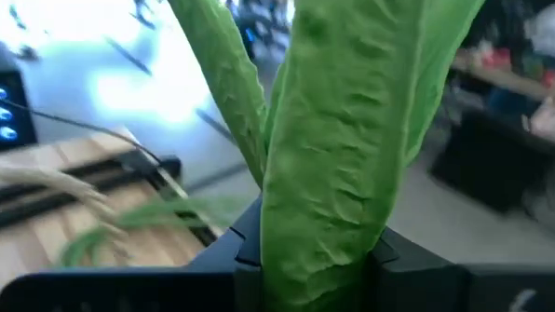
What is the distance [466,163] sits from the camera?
2354mm

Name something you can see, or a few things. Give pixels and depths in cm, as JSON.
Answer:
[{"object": "leaves", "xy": [316, 240], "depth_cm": 6.4}]

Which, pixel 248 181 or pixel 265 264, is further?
pixel 248 181

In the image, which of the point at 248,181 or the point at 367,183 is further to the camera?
the point at 248,181

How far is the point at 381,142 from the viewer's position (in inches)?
2.54

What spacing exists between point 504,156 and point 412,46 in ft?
8.675

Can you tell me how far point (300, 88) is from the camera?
0.208 ft

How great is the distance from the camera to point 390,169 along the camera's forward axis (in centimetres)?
6.5

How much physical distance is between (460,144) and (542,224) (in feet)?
2.853

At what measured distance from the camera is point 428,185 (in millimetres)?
2425

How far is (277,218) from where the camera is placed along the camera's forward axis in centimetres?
6.6

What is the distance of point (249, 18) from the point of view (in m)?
3.379

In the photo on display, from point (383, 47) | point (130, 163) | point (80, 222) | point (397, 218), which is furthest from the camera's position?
point (397, 218)

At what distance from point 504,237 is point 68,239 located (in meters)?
2.557

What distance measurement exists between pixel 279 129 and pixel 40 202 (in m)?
0.570

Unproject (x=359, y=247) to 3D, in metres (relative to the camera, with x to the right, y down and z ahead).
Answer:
(0.018, 0.020, 0.067)

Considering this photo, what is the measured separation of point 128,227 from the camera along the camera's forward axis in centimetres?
48.6

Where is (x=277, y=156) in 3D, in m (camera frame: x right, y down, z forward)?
(0.000, 0.000, 0.066)
